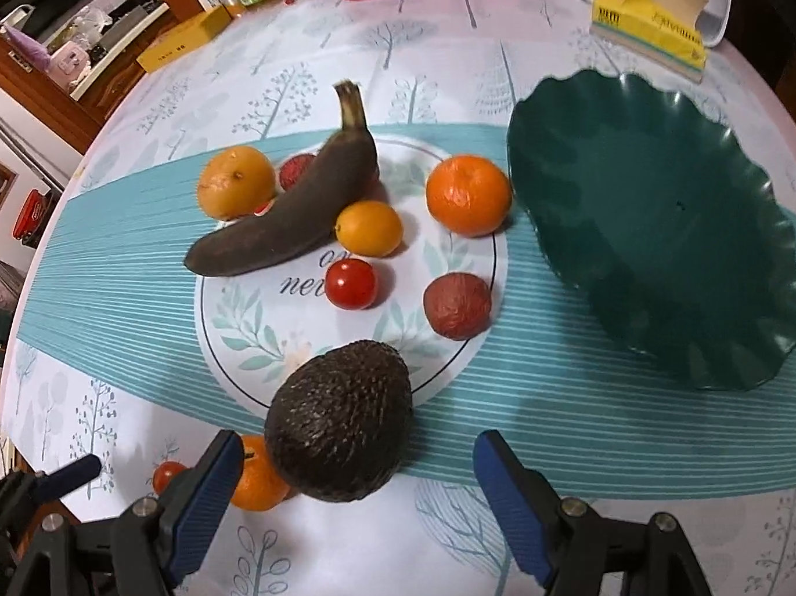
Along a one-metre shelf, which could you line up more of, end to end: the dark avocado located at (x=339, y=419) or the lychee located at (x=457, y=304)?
the lychee
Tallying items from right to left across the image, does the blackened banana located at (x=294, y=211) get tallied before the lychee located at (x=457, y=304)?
no
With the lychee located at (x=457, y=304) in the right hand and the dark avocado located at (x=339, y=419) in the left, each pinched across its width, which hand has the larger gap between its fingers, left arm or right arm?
left arm
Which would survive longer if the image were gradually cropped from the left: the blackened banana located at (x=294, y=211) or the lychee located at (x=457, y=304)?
the lychee
